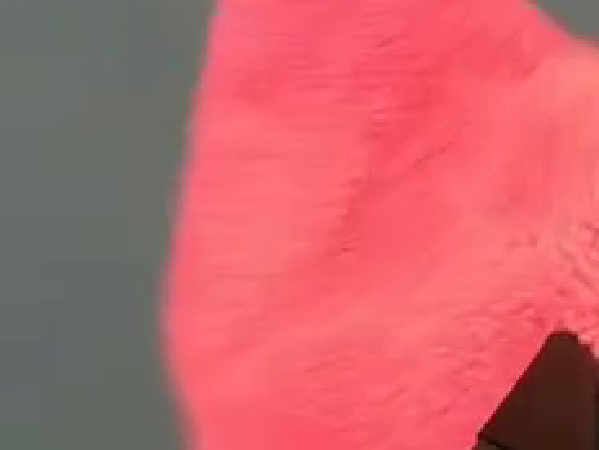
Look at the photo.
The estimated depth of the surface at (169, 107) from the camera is 0.468 meters.
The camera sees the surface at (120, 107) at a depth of 0.478 meters.
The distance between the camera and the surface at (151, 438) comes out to 0.348 meters.
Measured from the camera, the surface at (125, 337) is 0.383 meters away.
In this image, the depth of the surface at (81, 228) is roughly 0.430 meters.
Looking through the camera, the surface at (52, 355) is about 0.388 meters away.
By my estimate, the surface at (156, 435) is 0.348 meters from the camera.
